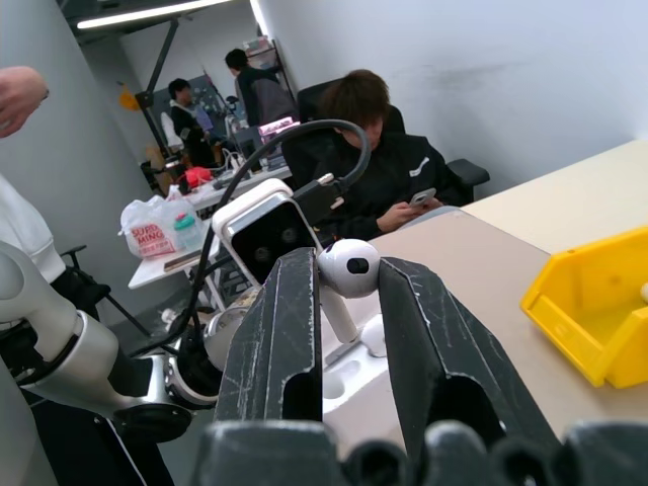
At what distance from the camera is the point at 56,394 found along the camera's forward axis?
287mm

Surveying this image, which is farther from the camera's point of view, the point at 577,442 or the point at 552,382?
the point at 552,382

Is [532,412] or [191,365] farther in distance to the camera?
[191,365]

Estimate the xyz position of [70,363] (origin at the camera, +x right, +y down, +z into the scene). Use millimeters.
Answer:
(-177, 87, 281)

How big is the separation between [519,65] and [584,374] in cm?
90.1

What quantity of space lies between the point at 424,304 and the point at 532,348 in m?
0.36

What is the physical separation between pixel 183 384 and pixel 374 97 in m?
1.03

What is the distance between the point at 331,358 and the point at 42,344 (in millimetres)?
284

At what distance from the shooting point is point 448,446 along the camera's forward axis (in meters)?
0.05

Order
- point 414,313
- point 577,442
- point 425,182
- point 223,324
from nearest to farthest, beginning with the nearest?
point 577,442 → point 414,313 → point 223,324 → point 425,182

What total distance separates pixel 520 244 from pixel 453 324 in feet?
1.84

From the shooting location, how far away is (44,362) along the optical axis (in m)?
0.27

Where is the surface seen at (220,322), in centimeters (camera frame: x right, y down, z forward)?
(-7.6, 6.2, 30.8)

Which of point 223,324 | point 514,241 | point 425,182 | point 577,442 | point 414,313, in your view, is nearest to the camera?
point 577,442

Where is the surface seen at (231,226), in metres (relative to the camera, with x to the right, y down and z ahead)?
(-0.046, -0.008, 0.208)

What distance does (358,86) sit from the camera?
1155 millimetres

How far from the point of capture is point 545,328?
0.35 m

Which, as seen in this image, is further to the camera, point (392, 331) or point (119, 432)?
point (119, 432)

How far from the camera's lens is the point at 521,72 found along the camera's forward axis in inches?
38.44

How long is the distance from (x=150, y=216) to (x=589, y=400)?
137.7 centimetres

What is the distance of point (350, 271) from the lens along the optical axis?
0.327 feet

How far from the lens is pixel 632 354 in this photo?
0.30 meters

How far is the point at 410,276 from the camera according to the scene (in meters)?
0.08
